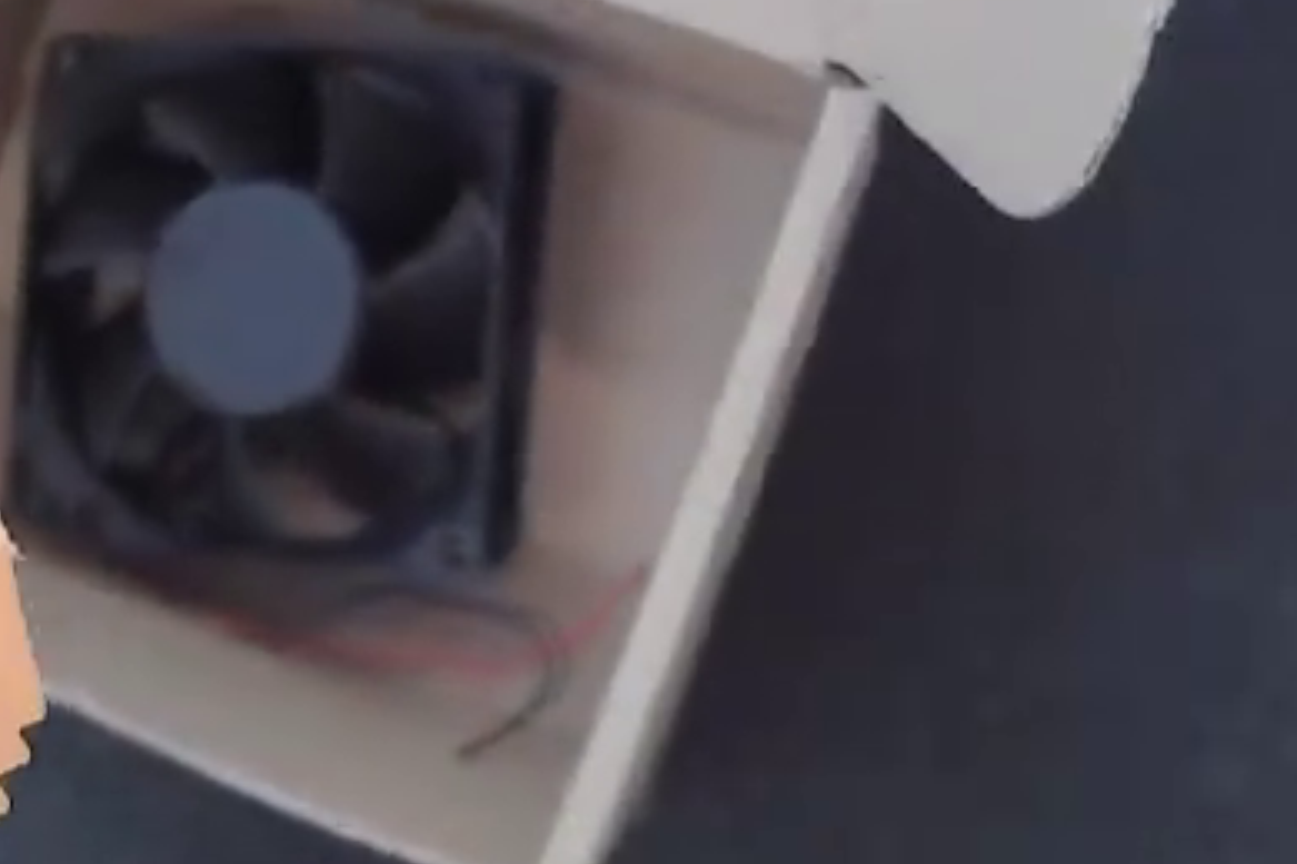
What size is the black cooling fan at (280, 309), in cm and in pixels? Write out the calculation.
True span ~ 9.3 cm
Edge pixels: (266, 553), (297, 47)
Apparent span = sqrt((297 - 266)**2 + (553 - 47)**2) = 507 px
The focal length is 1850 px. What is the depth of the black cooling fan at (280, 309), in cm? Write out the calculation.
Distance = focal length * true span / apparent span = 1850 * 9.3 / 507 = 33.9 cm
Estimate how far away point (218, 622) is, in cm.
33.8
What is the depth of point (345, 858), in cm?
34.2
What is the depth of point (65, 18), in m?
0.354
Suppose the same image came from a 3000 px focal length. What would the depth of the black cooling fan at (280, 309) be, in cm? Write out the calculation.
Distance = focal length * true span / apparent span = 3000 * 9.3 / 507 = 55.0 cm
